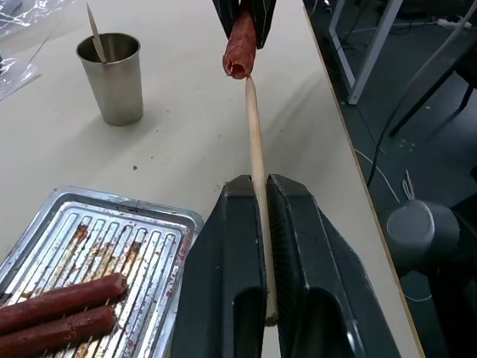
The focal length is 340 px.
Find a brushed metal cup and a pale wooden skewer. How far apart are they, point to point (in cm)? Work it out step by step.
Brushed metal cup: pixel (113, 77), depth ≈ 33.9 cm
Pale wooden skewer: pixel (258, 170), depth ≈ 10.0 cm
Gap in the image plane ≈ 15.7 cm
Depth gap = 33.9 - 10.0 = 23.9 cm
Total distance = √(gap in the image plane² + depth gap²) = √(15.7² + 23.9²) = 28.6 cm
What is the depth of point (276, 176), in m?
0.09
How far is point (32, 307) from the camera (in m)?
0.22
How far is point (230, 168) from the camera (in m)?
0.35
